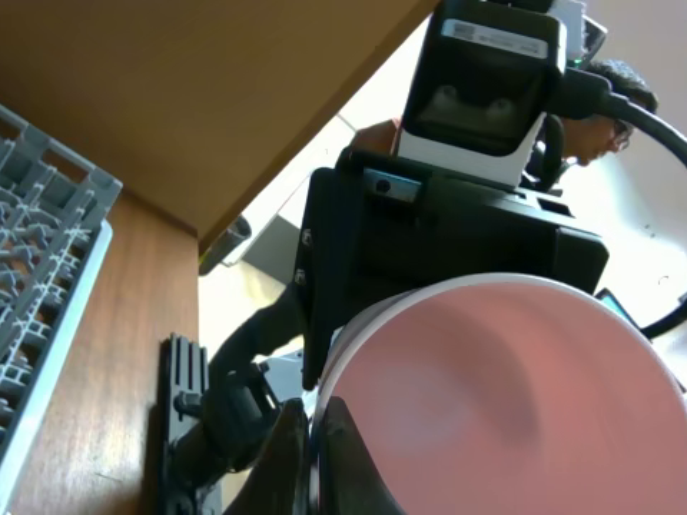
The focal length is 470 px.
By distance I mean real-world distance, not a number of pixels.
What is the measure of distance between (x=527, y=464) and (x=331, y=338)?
0.067 meters

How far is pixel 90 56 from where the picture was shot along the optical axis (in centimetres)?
70.6

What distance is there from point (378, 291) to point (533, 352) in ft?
0.226

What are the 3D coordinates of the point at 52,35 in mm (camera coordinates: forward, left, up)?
(674, 440, 337)

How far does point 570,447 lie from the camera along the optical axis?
13.3 centimetres

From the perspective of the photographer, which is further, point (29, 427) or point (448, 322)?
point (29, 427)

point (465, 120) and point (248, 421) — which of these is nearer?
point (465, 120)

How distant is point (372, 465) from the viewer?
0.219ft

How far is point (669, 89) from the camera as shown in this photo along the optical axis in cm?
336.9

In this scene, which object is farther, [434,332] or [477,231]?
[477,231]

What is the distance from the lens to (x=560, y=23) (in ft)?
0.487

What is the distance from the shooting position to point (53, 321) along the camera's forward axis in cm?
53.0

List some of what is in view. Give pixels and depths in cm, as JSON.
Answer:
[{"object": "cup", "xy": [518, 401], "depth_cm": 13.7}]

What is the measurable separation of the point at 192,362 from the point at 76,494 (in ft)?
0.768

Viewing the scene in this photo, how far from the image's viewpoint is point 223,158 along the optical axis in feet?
2.861

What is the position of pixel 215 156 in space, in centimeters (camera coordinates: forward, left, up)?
(86.5, 24.2, 19.0)

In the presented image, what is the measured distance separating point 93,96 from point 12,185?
0.740ft

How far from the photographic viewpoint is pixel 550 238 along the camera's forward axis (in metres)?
0.175
